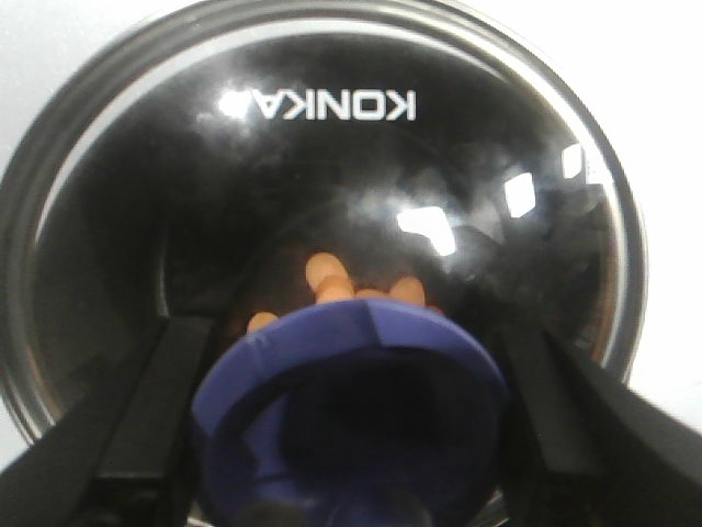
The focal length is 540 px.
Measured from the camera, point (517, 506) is 8.7 cm away.
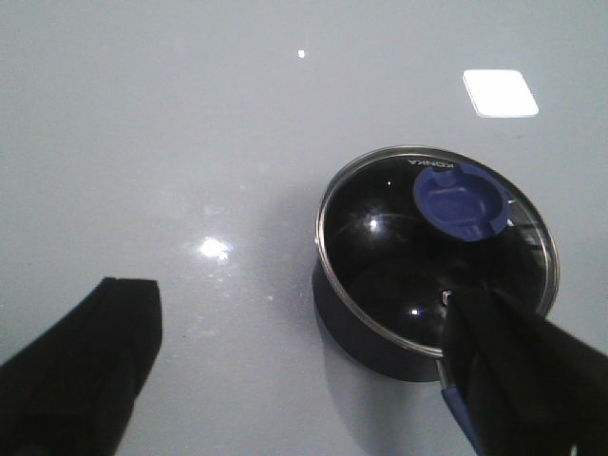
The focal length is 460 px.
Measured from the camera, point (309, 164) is 48.3 cm away.
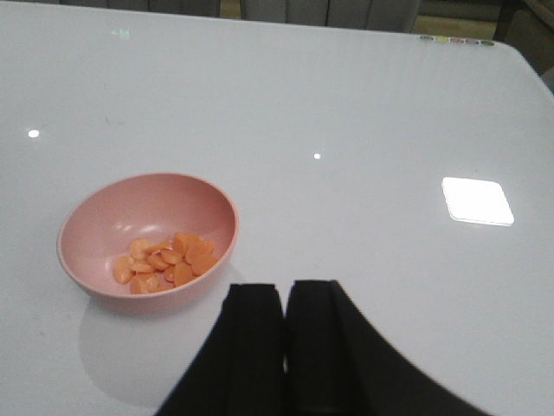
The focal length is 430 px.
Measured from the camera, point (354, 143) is 54.2 cm away.
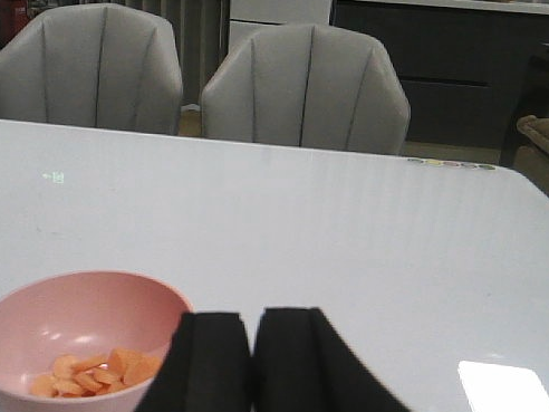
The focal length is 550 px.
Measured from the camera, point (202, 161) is 82.8 cm away.
